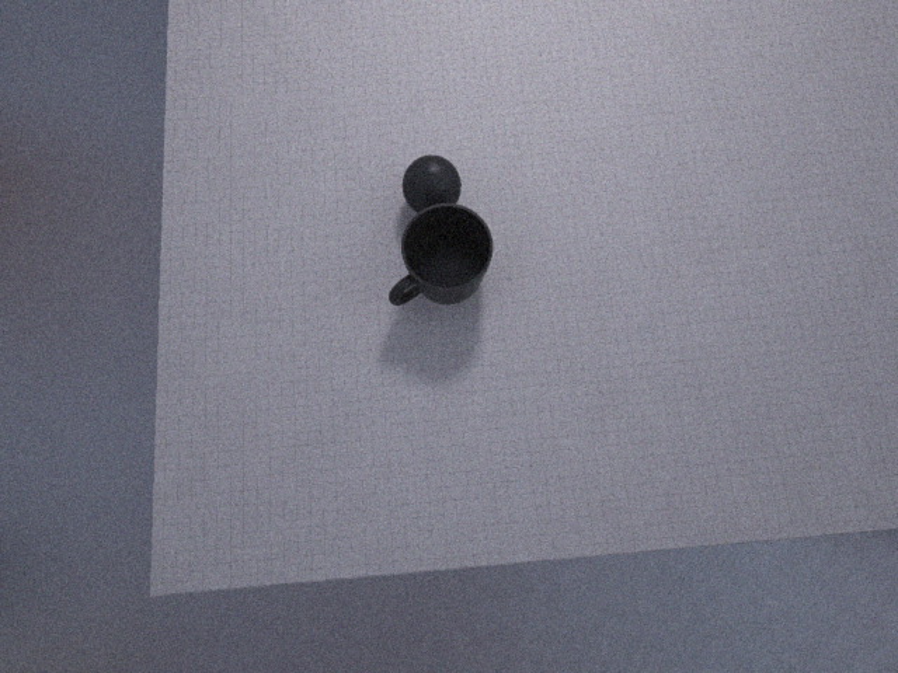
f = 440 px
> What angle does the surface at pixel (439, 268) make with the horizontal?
0 deg
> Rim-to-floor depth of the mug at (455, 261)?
6.0 cm
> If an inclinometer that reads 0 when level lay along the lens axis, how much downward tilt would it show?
80 deg
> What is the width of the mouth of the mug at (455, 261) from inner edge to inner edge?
7.3 cm
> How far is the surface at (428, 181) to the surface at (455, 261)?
7.9 cm
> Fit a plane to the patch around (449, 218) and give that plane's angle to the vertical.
3 deg
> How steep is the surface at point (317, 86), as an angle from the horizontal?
0 deg
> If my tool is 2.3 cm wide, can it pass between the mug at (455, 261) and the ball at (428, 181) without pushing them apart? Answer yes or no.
No
